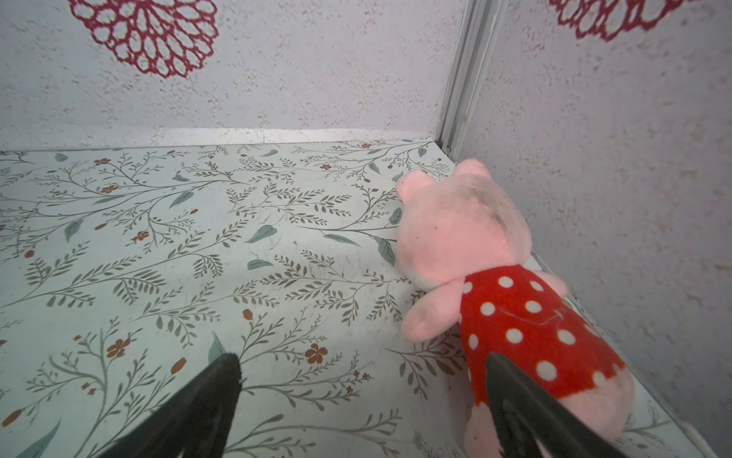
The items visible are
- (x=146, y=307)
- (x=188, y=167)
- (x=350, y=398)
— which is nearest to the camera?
(x=350, y=398)

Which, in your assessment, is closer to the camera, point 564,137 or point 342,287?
point 342,287

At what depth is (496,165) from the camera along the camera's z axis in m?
0.392

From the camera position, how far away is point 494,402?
0.089m

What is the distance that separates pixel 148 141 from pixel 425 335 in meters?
0.501

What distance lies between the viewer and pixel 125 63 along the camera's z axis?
0.358 metres

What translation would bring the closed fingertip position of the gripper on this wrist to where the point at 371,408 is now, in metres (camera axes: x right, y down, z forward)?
(0.006, 0.061, 0.069)

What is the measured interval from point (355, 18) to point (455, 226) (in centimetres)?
35.4

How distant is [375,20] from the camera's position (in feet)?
1.257

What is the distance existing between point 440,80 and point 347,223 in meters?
0.327

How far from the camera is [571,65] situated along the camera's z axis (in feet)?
0.906

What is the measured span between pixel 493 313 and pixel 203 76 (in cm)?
46.9

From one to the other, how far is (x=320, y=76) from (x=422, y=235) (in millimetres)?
342

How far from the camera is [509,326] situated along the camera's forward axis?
0.141 m

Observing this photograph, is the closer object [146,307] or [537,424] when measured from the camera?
[537,424]

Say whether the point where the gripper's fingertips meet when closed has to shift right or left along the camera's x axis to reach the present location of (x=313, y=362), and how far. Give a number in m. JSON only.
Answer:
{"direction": "left", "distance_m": 0.034}

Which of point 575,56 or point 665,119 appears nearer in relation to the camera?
point 665,119

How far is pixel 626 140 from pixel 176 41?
1.775 ft

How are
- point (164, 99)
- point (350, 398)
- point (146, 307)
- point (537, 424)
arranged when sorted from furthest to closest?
point (164, 99) → point (146, 307) → point (350, 398) → point (537, 424)

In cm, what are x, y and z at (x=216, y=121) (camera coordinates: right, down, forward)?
(-24.4, -15.6, 42.7)

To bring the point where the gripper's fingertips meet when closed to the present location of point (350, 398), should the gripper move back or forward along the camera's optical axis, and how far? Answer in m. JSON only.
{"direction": "forward", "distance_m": 0.072}

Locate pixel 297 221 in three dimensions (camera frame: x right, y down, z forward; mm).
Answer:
(-74, 0, 285)

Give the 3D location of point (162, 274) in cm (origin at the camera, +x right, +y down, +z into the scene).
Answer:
(-17.6, 4.4, 22.3)

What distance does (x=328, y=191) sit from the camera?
331 mm

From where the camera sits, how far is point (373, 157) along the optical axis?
401 mm

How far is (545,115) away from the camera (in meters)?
0.309

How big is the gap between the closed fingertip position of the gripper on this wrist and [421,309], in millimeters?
88
